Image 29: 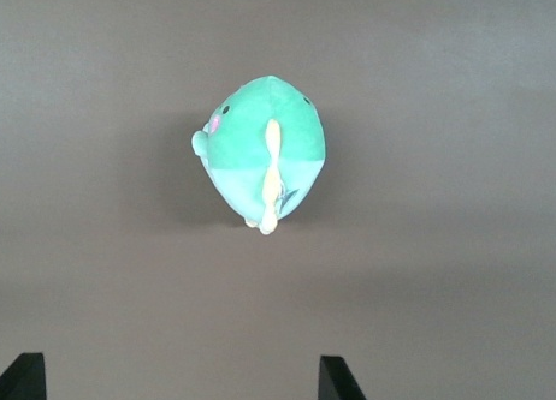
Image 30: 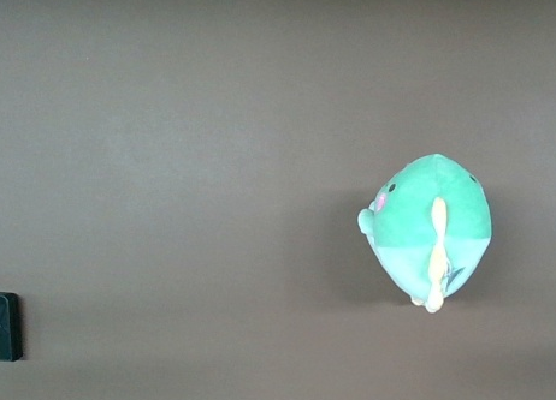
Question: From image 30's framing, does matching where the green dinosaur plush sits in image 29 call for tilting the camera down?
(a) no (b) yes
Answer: b

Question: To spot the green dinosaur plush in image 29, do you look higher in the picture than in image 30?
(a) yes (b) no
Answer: a

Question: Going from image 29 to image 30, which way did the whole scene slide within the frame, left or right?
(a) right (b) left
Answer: a

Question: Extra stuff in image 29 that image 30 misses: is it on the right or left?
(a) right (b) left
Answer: a

